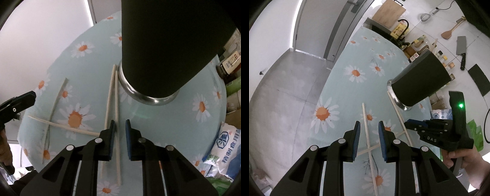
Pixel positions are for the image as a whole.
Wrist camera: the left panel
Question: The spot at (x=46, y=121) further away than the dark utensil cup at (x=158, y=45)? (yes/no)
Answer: yes

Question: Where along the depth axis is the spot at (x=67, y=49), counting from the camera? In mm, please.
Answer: 186 mm

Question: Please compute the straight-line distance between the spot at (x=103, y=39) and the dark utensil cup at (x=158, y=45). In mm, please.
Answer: 186 mm

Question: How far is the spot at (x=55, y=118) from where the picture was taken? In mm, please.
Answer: 135 mm

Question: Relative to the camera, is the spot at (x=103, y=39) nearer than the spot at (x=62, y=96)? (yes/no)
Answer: no

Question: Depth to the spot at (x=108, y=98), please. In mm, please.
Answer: 143 mm

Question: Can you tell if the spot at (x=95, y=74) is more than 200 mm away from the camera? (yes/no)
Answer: no

